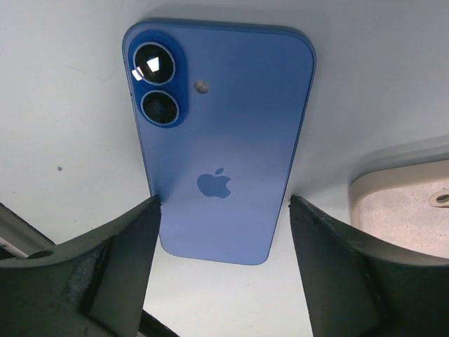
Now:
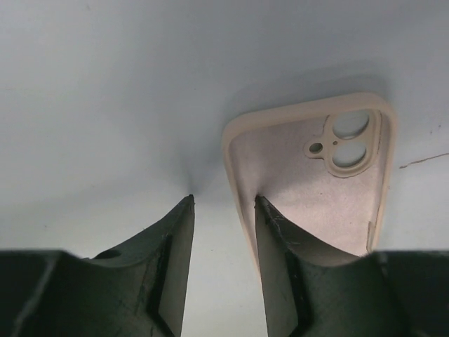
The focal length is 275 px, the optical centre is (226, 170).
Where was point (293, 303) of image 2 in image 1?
on the gripper
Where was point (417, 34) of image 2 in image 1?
out of view
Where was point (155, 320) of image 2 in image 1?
on the gripper
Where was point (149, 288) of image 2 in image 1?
on the gripper
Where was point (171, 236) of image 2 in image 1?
on the gripper
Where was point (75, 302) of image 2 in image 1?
on the gripper
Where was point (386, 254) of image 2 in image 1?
on the gripper
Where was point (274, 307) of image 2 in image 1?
on the gripper
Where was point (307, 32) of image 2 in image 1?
out of view
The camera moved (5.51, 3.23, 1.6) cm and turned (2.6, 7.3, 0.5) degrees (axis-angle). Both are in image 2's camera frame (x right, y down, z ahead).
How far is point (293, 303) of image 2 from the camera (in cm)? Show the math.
Match in image 1: it moves with the camera, so can't triangulate
Estimated depth ≈ 6.2 cm
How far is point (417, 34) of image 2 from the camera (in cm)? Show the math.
Match in image 1: out of view, so can't triangulate
Estimated depth ≈ 10.1 cm
